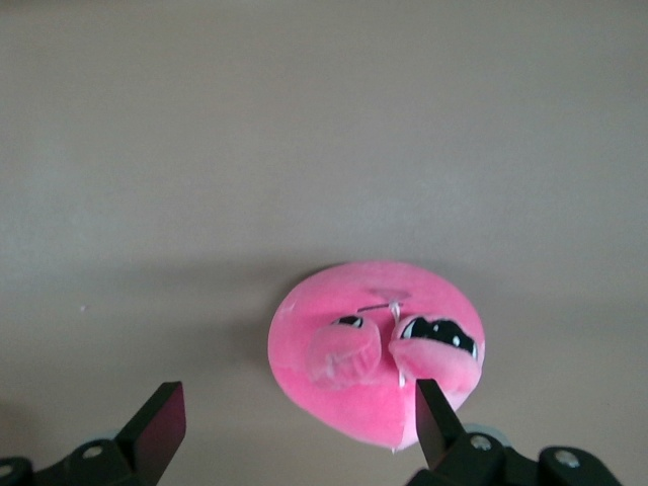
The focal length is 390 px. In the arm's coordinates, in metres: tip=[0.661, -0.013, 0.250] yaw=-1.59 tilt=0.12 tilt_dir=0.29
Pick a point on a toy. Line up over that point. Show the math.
Toy: at (366, 328)
Going straight down, the gripper lands at: (312, 341)
Error right in the image ≈ 0.034 m
Error up in the image ≈ 0.008 m
Image right, in the arm's axes = (cos(yaw), sin(yaw)) = (cos(-1.59), sin(-1.59)) = (-0.019, -1.000)
Image up, in the arm's axes = (-sin(yaw), cos(yaw)) = (1.000, -0.019)
Move = error right · image right + error up · image up = 0.034 · (-0.019, -1.000) + 0.008 · (1.000, -0.019) = (0.007, -0.034) m
Target = tip + move = (0.661, -0.013) + (0.007, -0.034) = (0.668, -0.047) m
Length of the move = √(0.007² + (-0.034)²) = 0.035 m
Already lined up (within 0.02 m)? 0.035 ≥ 0.02, so no
